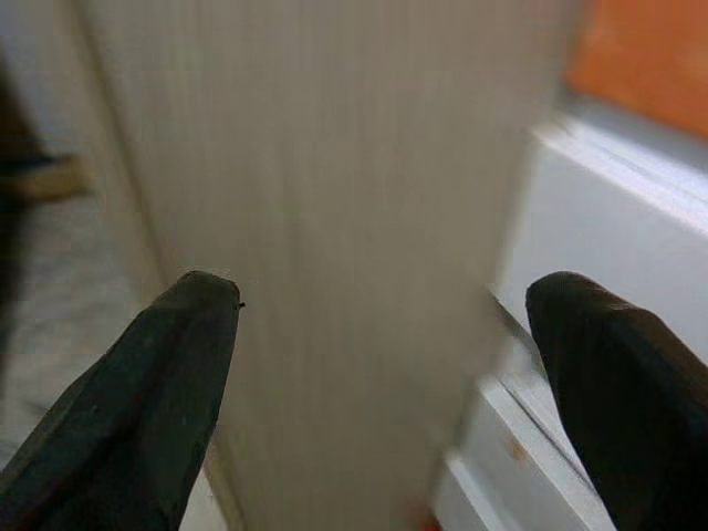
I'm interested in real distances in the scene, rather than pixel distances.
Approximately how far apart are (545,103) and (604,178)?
0.054 meters

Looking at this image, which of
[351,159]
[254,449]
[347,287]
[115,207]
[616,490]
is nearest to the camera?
[616,490]

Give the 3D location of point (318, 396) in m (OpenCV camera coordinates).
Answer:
(-0.028, 0.101, 0.343)

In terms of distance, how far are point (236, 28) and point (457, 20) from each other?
10.1cm

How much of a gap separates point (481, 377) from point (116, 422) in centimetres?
41.5

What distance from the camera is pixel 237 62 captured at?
7.14 inches

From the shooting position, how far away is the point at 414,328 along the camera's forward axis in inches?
13.45

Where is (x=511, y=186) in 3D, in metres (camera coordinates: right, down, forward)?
(0.101, -0.049, 0.290)

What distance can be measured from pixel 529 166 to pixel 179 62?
0.691 ft

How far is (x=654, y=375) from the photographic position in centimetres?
6.4

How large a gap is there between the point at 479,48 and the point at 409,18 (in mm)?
43

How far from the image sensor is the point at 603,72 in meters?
0.243

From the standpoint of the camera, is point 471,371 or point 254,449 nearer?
point 254,449

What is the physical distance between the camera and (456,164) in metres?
0.260

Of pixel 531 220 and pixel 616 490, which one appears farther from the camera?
pixel 531 220

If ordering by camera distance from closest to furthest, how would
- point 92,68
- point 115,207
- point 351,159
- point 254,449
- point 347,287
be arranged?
point 92,68 < point 115,207 < point 351,159 < point 347,287 < point 254,449

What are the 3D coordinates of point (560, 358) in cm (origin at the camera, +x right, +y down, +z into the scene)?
(4.1, 1.9, 8.9)

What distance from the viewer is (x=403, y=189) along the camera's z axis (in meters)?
0.256

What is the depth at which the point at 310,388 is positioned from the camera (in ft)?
1.094

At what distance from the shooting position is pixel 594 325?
7.7cm

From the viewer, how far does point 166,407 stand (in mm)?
64

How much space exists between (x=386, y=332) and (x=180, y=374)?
0.270m

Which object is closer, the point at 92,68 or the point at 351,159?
the point at 92,68
